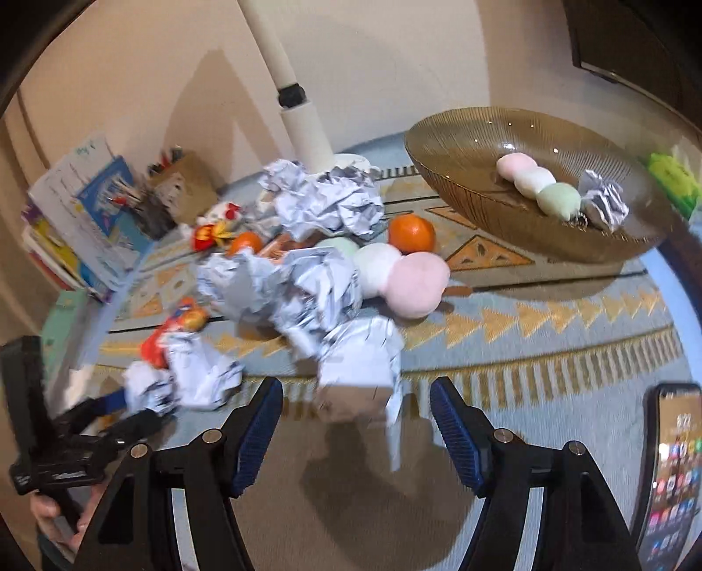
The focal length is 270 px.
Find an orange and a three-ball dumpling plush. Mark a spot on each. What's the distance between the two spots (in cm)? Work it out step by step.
Orange: pixel (411, 233), depth: about 18.9 cm
Three-ball dumpling plush: pixel (395, 272), depth: about 17.4 cm
Gap in the image plane: about 3.5 cm
Depth gap = 18.9 - 17.4 = 1.5 cm
Distance = sqrt(gap in the image plane^2 + depth gap^2) = sqrt(3.5^2 + 1.5^2) = 3.8 cm
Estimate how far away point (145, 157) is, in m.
0.34
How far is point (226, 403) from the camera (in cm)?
17.8
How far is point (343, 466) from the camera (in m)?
0.14
